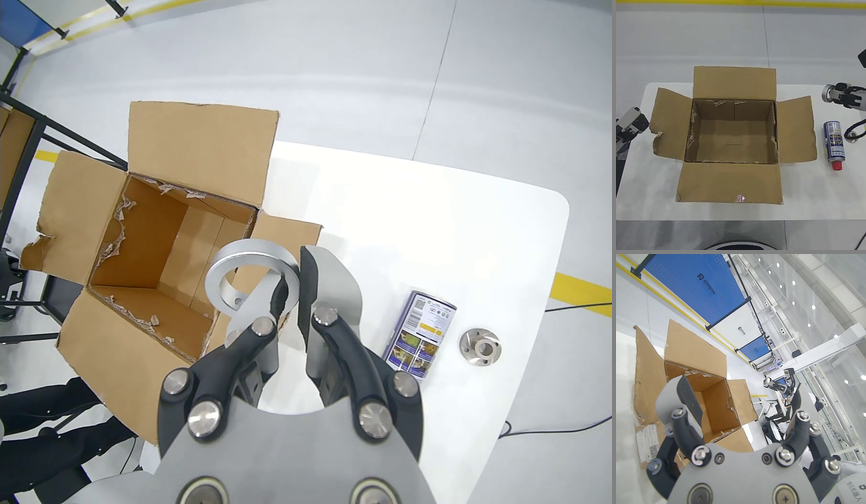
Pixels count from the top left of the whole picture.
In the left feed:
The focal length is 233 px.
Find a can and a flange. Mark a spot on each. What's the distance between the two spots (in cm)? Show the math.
Can: at (420, 335), depth ≈ 32.1 cm
Flange: at (479, 347), depth ≈ 33.9 cm
Difference across the image ≈ 10.5 cm
Depth difference = 33.9 - 32.1 = 1.8 cm
Straight-line distance = √(difference across the image² + depth difference²) = √(10.5² + 1.8²) = 10.7 cm
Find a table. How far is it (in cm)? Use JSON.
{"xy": [478, 238], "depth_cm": 37.1}
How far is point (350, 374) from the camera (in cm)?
6.8
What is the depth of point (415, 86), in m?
1.074
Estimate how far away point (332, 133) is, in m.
1.137
